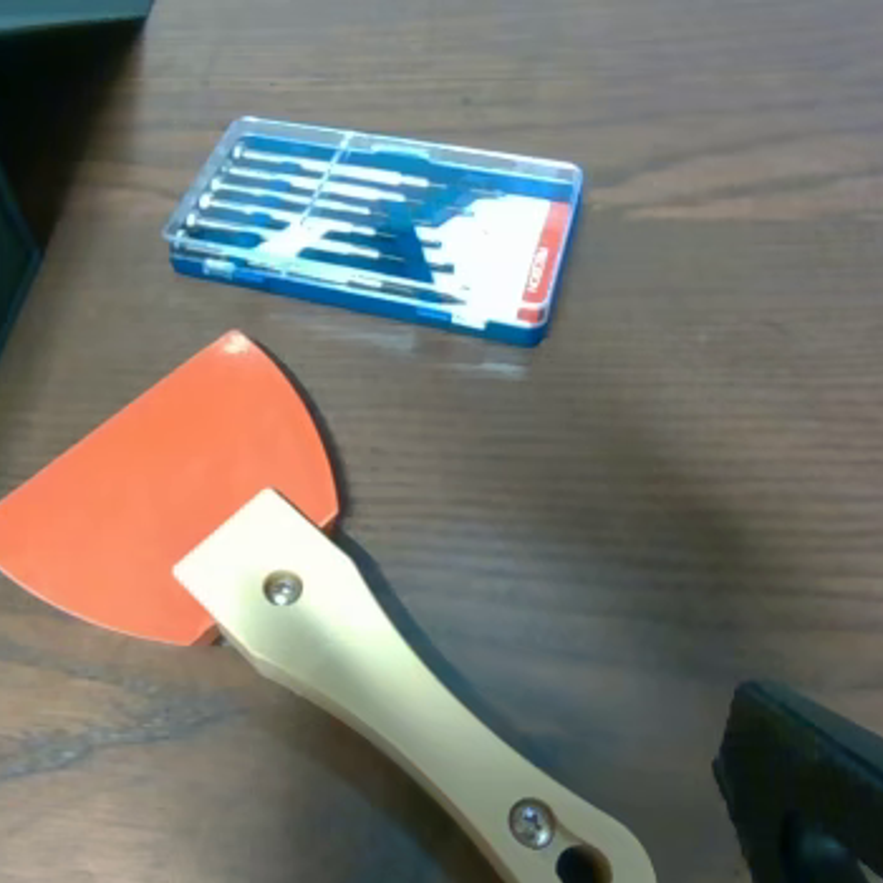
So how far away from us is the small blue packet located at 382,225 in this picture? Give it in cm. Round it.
27 centimeters, roughly.
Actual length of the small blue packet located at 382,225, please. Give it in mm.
Best guess, 130 millimeters.
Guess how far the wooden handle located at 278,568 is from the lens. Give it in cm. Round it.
It's roughly 20 centimeters from the lens.
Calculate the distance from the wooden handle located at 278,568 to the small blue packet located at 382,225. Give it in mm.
About 130 millimeters apart.
